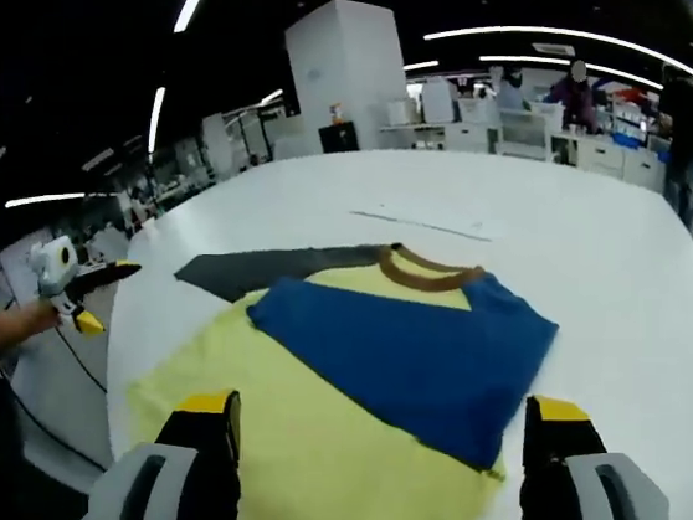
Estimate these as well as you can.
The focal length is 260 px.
What's the camera's distance to the point at x=527, y=282?
around 24.6 centimetres
What depth does the camera see the brown collar at x=431, y=276 at?
around 29.1 centimetres
Check which of the point at x=266, y=472 and the point at x=231, y=135 is farther from the camera.
the point at x=231, y=135
Is it more than 20 centimetres from the camera to the point at x=287, y=318? Write 1 for yes and 0 for no.
1
